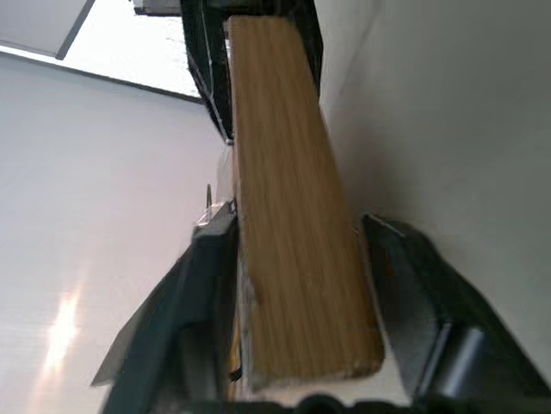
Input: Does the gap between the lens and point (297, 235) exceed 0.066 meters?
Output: Yes
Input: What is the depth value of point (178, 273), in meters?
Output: 0.08 meters
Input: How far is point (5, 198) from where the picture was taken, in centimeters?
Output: 83 centimeters
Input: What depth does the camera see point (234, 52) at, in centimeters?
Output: 12 centimeters
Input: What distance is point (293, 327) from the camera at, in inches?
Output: 3 inches
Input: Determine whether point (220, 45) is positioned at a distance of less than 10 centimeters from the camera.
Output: No
